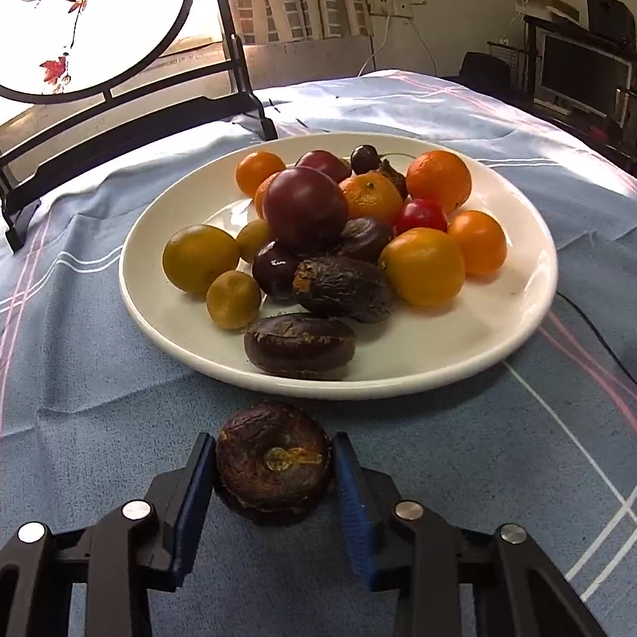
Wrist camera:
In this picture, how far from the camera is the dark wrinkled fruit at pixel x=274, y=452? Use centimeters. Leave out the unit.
11.0
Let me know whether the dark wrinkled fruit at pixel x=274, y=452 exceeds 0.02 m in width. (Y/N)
Y
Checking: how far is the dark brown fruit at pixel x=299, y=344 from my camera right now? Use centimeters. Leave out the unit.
12.2
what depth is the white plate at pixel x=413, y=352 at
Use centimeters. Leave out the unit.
14.9
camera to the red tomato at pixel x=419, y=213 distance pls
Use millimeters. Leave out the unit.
172
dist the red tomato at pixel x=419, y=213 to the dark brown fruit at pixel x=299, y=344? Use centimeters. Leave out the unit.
11.3
